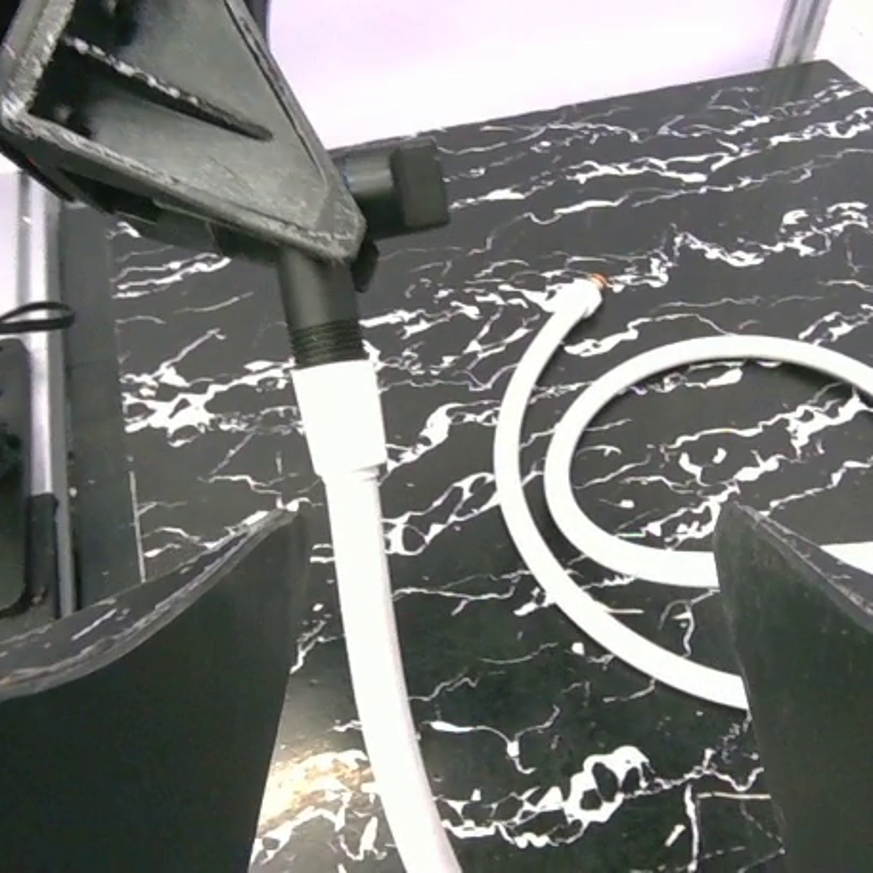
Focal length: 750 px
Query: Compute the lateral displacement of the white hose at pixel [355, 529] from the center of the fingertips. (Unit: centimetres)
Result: Something like 4.1 cm left.
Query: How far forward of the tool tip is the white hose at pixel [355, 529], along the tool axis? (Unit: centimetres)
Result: 2.7 cm along the approach axis.
